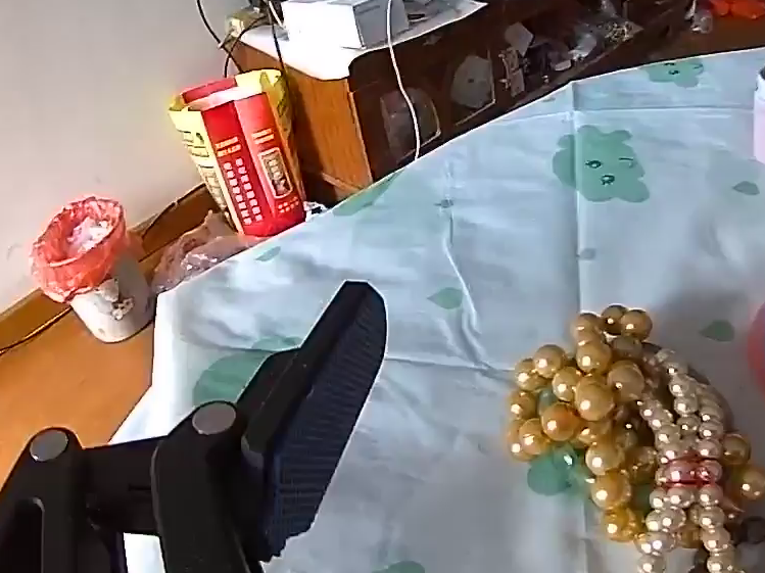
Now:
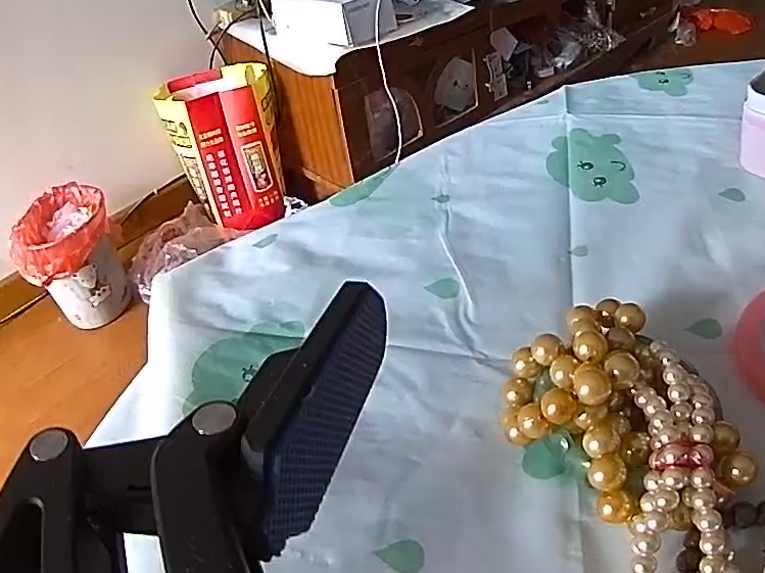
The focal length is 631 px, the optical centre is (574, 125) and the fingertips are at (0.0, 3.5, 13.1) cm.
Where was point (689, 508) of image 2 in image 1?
[697, 526]
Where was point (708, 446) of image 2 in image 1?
[716, 462]
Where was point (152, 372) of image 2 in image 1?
[157, 391]
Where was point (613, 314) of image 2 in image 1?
[619, 321]
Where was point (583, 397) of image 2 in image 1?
[584, 412]
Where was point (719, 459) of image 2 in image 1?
[728, 474]
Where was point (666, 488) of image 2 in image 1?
[672, 506]
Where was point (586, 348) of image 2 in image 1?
[589, 359]
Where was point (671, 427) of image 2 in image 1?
[678, 442]
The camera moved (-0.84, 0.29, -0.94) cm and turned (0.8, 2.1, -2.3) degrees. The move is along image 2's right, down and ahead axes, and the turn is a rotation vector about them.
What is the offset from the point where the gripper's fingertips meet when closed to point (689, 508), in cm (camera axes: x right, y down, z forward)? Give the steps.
Same point in image 1: (697, 526)
Lens distortion: too large to triangulate
Estimated depth ≈ 14.6 cm
Right of the camera ≈ 3.1 cm
Down from the camera ≈ 10.4 cm
Offset = (right, down, depth) − fingertips = (3.1, 10.4, 14.6) − (0.0, 3.5, 13.1) = (3.1, 6.9, 1.5) cm
If I closed now, would that point be between the fingertips? no
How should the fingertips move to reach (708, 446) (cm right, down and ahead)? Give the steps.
Same point in image 1: (716, 462)
Lens distortion: too large to triangulate
Estimated depth ≈ 15.3 cm
Right of the camera ≈ 3.6 cm
Down from the camera ≈ 8.8 cm
Offset = (right, down, depth) − fingertips = (3.6, 8.8, 15.3) − (0.0, 3.5, 13.1) = (3.6, 5.3, 2.2) cm
If I closed now, would that point be between the fingertips? no
